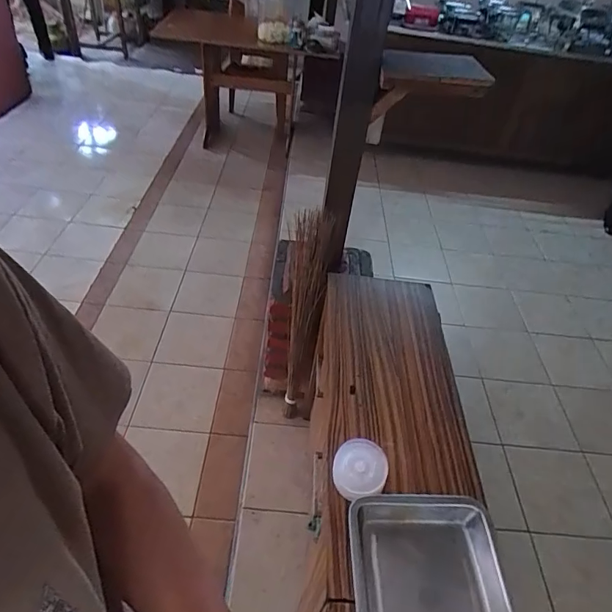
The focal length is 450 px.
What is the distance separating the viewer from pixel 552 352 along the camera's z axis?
6.396ft

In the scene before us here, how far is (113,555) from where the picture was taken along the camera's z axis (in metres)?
0.403

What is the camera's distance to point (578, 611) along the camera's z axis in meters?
1.243

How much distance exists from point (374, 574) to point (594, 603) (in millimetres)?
970

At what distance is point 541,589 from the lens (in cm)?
127.5

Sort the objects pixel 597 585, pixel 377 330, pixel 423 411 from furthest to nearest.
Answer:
pixel 597 585 > pixel 377 330 > pixel 423 411

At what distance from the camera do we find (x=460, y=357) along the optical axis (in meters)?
1.968

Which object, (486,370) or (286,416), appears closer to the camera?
(286,416)

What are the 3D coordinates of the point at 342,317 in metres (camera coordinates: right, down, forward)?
(0.091, 0.029, 1.126)

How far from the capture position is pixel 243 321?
6.601 ft

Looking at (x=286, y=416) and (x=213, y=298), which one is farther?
(x=213, y=298)

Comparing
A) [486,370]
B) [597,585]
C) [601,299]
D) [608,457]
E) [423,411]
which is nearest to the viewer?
[423,411]

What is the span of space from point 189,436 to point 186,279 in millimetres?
850

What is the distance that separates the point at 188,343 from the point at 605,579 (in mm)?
1645

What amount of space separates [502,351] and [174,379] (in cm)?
140.2

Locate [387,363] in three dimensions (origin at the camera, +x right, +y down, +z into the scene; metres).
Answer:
(0.190, 0.135, 1.049)

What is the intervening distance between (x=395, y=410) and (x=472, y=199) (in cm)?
210.2

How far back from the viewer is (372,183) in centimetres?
274.4

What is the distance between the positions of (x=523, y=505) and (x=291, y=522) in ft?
2.456

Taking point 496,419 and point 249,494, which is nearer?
point 249,494

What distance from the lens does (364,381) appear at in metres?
1.008

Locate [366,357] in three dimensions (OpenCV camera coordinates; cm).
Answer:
(14.2, 12.0, 105.6)

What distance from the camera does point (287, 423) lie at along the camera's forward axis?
1.565 metres
